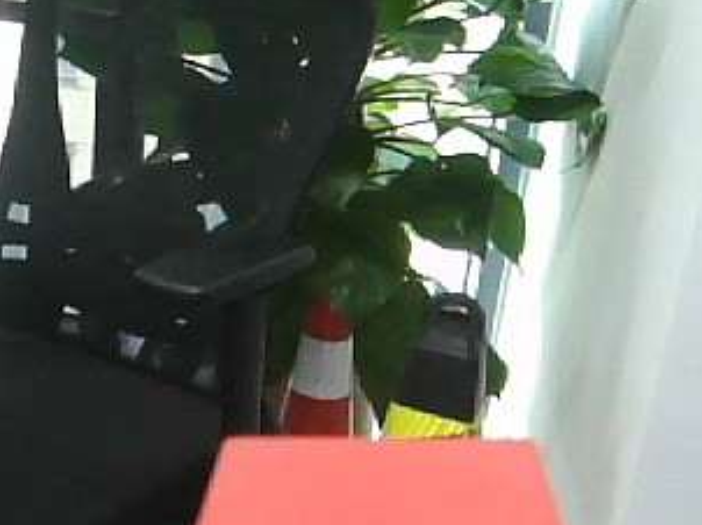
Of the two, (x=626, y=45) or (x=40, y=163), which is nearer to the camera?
(x=40, y=163)

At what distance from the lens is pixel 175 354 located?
4.696 feet

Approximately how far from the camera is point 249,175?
54.45 inches

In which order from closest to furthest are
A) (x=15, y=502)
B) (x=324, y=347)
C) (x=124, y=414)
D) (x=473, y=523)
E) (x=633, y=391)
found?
(x=473, y=523)
(x=15, y=502)
(x=124, y=414)
(x=633, y=391)
(x=324, y=347)

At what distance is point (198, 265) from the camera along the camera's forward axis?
1.024m

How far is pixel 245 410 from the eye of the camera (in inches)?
46.93

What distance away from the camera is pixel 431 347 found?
4.417 feet

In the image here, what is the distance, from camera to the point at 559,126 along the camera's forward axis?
207.6cm

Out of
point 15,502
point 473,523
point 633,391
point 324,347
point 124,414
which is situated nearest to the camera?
point 473,523

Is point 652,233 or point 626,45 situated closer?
point 652,233

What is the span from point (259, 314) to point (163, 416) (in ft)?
0.722

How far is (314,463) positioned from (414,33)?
1.526 m

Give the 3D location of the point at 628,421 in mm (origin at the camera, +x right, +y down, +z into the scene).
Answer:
(346, 199, 1422)

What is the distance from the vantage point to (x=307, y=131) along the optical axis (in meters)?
1.325

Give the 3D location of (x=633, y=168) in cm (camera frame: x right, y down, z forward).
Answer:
(38.3, -12.7, 156.7)

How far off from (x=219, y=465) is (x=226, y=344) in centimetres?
105.4

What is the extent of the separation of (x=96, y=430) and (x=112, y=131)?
413 millimetres

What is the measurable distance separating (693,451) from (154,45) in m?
0.822

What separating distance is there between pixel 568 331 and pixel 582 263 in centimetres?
10.9

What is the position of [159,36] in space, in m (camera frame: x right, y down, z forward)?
(-0.234, -0.277, 1.432)

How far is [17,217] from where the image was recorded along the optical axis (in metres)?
1.479

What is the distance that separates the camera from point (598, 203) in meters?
1.726

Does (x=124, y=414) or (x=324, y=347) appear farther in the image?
(x=324, y=347)
